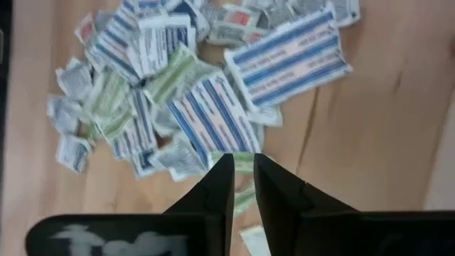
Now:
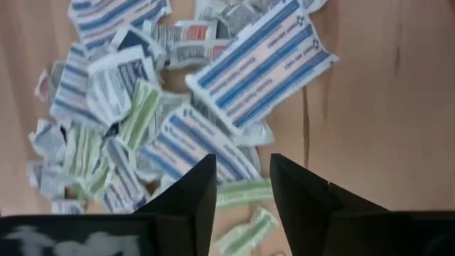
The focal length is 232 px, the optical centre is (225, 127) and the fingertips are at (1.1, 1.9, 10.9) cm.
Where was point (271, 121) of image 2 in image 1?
[284, 107]
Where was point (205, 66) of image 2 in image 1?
[241, 47]
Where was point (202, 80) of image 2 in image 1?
[237, 57]
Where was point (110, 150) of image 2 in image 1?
[135, 100]
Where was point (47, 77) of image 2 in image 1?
[91, 21]
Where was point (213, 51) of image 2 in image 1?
[251, 37]
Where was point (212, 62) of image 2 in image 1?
[249, 45]
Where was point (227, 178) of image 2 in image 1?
[232, 147]
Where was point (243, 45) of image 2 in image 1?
[278, 38]
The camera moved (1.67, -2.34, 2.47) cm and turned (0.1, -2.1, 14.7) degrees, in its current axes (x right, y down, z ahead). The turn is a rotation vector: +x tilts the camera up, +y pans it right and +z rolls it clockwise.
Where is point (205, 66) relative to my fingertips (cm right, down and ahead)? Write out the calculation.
In image 1: (241, 47)
Lens distortion: small
With the camera's turn undone = (241, 47) rotated by (-0.1, 2.1, -14.7) degrees = (229, 45)
Disparity in x = 229 - 205 = 24 px
Pixels from centre = 229 - 225 = 4 px
Depth = (focal length × move right - pixels from centre × move ahead) / disparity = (232 × 1.67 - 4 × 2.47) / 24 = (387.44 - 9.88) / 24 = 377.56 / 24 = 15.7 cm
Right of the camera = (x - centre x) × depth / focal length = (205 - 225) × 15.7 / 232 = -1.4 cm
Down from the camera = (y - centre y) × depth / focal length = (66 - 127) × 15.7 / 232 = -4.1 cm
From the fingertips = (right, down, depth) - fingertips = (-1.4, -4.1, 15.7) - (1.1, 1.9, 10.9) = (-2.5, -6.0, 4.8) cm
Is that point where the fingertips would close? no
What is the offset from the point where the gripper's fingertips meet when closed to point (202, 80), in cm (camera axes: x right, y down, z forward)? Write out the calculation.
In image 1: (237, 57)
Lens distortion: small
With the camera's turn undone = (237, 57) rotated by (-0.1, 2.1, -14.7) degrees = (227, 56)
Disparity in x = 227 - 202 = 25 px
Pixels from centre = 227 - 225 = 2 px
Depth = (focal length × move right - pixels from centre × move ahead) / disparity = (232 × 1.67 - 2 × 2.47) / 25 = (387.44 - 4.94) / 25 = 382.5 / 25 = 15.3 cm
Right of the camera = (x - centre x) × depth / focal length = (202 - 225) × 15.3 / 232 = -1.5 cm
Down from the camera = (y - centre y) × depth / focal length = (80 - 127) × 15.3 / 232 = -3.1 cm
From the fingertips = (right, down, depth) - fingertips = (-1.5, -3.1, 15.3) - (1.1, 1.9, 10.9) = (-2.6, -5.0, 4.4) cm
Is that point where the fingertips would close? no
